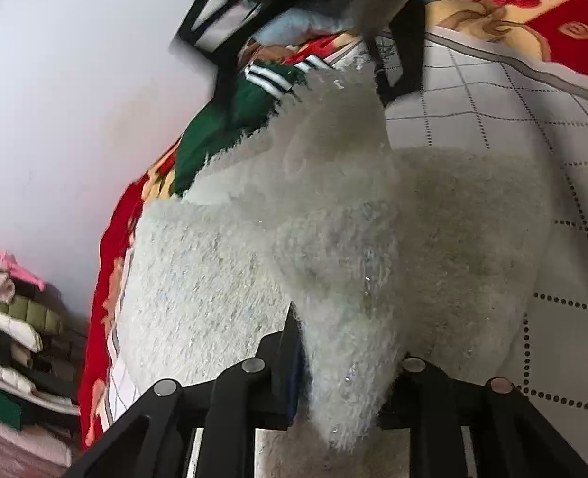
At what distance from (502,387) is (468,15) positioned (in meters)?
0.52

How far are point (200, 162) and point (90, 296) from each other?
147.6 centimetres

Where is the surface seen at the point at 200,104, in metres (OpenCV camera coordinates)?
(-0.392, -0.539, 1.054)

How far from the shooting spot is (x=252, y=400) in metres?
0.07

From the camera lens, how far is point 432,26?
335mm

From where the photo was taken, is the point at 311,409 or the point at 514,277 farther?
the point at 514,277

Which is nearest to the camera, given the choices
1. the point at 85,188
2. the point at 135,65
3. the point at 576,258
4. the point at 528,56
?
the point at 576,258

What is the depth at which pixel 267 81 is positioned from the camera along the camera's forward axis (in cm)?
44.7

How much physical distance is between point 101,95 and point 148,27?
0.32 metres

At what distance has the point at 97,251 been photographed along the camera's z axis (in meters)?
1.27

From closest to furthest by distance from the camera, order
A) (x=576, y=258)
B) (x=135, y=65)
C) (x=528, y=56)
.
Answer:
(x=576, y=258) < (x=528, y=56) < (x=135, y=65)

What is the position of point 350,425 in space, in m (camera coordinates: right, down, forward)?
(0.014, 0.053, 0.069)

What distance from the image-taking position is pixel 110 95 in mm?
900

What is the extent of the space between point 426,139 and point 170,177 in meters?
0.78

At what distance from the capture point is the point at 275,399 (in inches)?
2.71

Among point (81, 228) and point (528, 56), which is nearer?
point (528, 56)

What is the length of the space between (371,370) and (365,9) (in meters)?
0.12

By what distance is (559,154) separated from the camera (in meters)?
0.13

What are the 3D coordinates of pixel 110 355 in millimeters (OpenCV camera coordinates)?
(-387, 239, 484)

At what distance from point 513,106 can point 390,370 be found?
0.816 feet

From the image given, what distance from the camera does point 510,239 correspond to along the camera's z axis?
5.24 inches

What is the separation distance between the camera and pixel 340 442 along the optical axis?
0.230 feet

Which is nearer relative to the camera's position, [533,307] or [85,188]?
[533,307]
